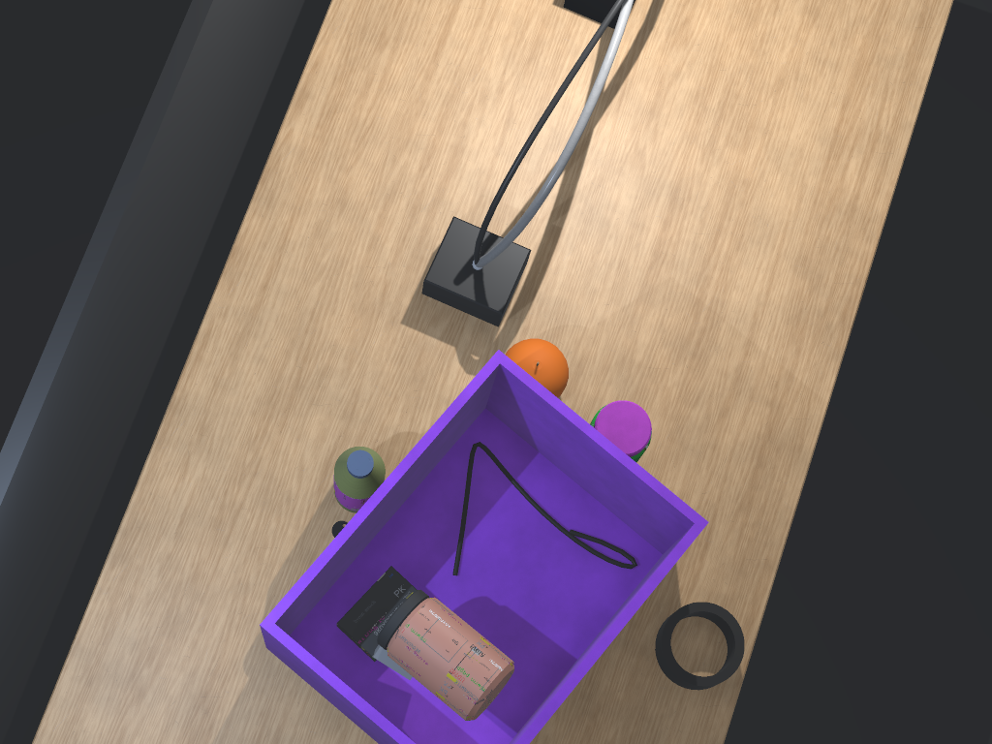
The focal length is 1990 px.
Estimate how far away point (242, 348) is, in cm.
241.3
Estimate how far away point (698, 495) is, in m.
2.413
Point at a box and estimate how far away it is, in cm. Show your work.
Location: (375, 610)
Opposite edges: (355, 642), (410, 584)
Size in pixels = sqrt((410 - 355)^2 + (642 - 584)^2) = 80 px
Real size: about 9.3 cm
Depth = focal length * real size / size in pixels = 1990 * 9.3 / 80 = 231.3 cm
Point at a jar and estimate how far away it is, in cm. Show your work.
Location: (446, 655)
Opposite edges: (393, 612), (495, 696)
Size in pixels = sqrt((495 - 393)^2 + (696 - 612)^2) = 132 px
Real size: about 14.5 cm
Depth = focal length * real size / size in pixels = 1990 * 14.5 / 132 = 218.6 cm
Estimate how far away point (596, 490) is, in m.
2.363
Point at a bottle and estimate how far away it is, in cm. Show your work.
Location: (357, 477)
Opposite edges: (337, 460), (373, 492)
Size in pixels = sqrt((373 - 337)^2 + (492 - 460)^2) = 48 px
Real size: about 5.5 cm
Depth = focal length * real size / size in pixels = 1990 * 5.5 / 48 = 228.0 cm
